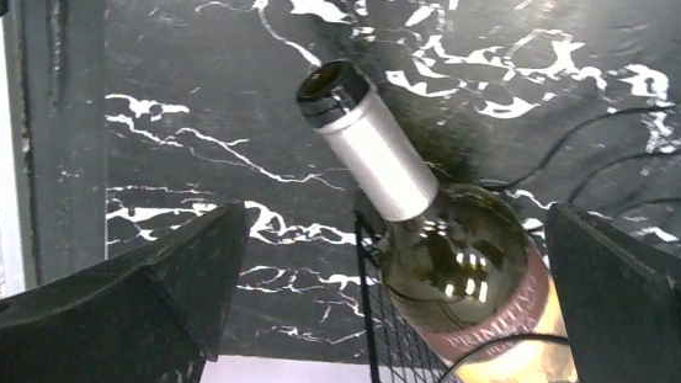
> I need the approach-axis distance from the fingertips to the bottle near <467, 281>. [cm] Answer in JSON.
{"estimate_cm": 2.0}
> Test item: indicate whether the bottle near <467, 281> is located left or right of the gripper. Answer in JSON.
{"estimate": "right"}
